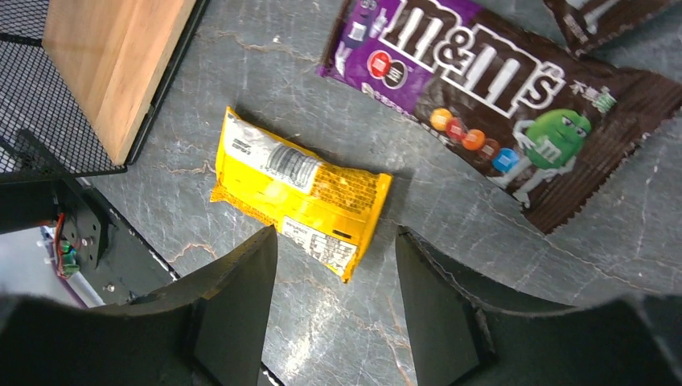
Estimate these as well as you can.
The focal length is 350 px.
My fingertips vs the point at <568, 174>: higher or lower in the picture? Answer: lower
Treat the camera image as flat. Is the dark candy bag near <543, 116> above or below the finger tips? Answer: above
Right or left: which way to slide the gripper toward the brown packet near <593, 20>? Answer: right
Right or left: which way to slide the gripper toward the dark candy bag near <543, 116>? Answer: right
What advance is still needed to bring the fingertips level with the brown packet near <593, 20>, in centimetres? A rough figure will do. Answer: 4
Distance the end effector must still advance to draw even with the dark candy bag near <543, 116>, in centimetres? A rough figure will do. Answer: 2
